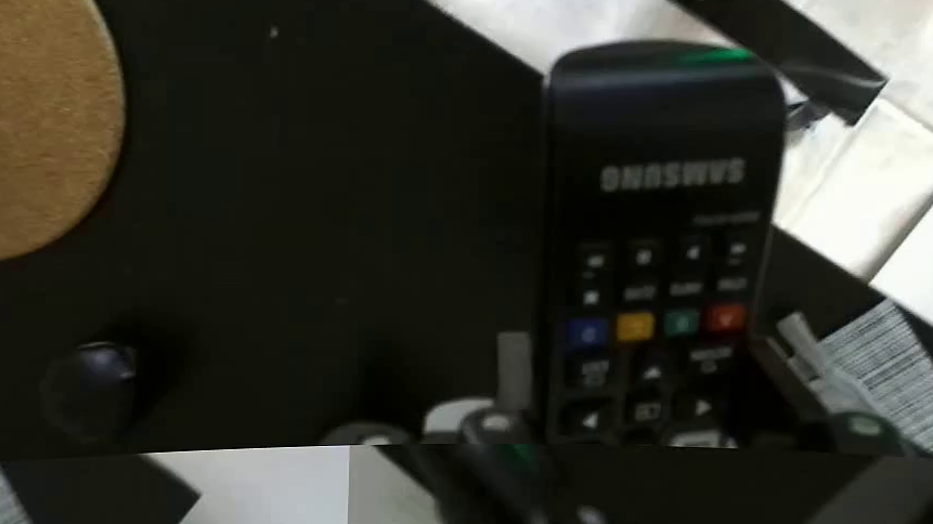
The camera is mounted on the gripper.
Give an estimate of the overall length of the black remote control. (Unit: cm) -> ~7.5 centimeters
distance camera the black remote control
(Unit: cm) -> ~13.1 centimeters
Find the true width of the black remote control. (Unit: cm) -> ~4.0 centimeters
